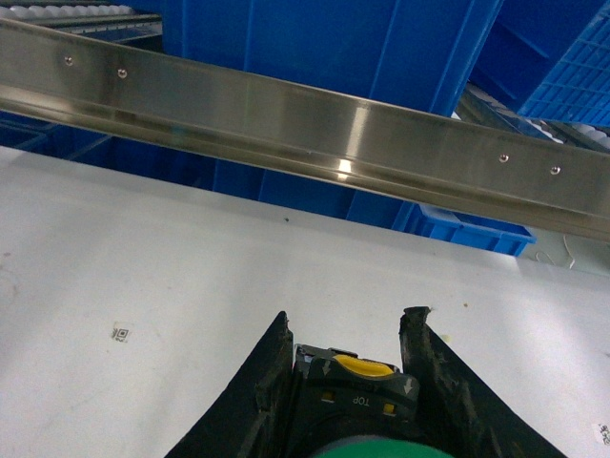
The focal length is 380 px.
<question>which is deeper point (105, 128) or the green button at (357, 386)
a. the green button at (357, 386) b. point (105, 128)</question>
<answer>b</answer>
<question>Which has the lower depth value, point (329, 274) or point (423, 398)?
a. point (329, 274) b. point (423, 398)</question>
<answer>b</answer>
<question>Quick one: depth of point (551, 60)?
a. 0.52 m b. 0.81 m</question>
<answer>a</answer>
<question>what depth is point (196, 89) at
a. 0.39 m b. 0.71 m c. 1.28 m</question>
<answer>a</answer>
